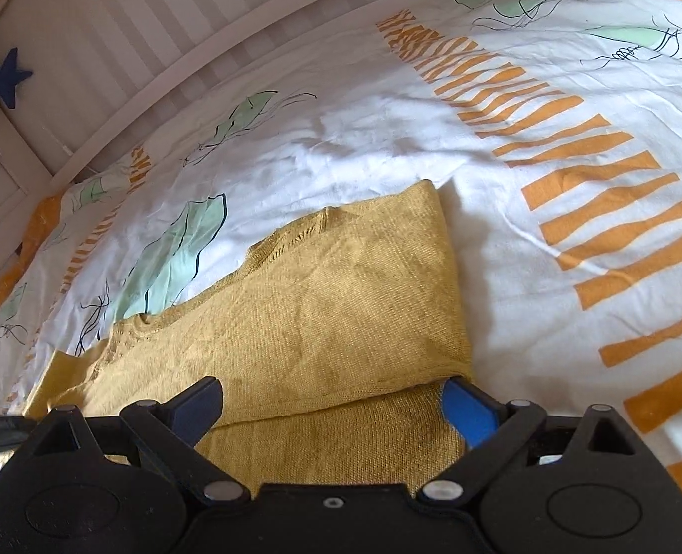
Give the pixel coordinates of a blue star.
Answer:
(7, 77)

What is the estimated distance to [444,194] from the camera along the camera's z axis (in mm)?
225

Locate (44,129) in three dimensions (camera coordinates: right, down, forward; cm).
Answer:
(-108.3, -56.4, 96.1)

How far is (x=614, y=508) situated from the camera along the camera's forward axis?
4.0 centimetres

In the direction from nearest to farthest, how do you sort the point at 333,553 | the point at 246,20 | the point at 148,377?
the point at 333,553 < the point at 148,377 < the point at 246,20

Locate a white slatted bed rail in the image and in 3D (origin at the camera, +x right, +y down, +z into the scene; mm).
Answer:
(131, 35), at (-626, -747, 818)

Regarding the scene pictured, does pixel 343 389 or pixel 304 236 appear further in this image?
pixel 304 236

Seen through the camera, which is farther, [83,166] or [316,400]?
[83,166]

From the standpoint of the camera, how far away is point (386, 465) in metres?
0.126

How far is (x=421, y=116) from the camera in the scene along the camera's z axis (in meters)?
0.327

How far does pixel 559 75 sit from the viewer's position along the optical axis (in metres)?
0.261

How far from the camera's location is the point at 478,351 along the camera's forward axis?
14.5 centimetres

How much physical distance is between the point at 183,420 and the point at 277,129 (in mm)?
516

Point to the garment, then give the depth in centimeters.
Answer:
(331, 309), 19.2 centimeters

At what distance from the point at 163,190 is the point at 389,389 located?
2.346 feet

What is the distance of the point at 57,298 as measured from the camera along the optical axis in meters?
0.617

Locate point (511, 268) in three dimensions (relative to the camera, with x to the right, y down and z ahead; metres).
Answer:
(0.082, -0.005, 0.166)

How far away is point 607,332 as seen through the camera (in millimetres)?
117

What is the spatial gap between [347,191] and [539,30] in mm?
362

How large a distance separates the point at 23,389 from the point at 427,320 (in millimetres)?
619
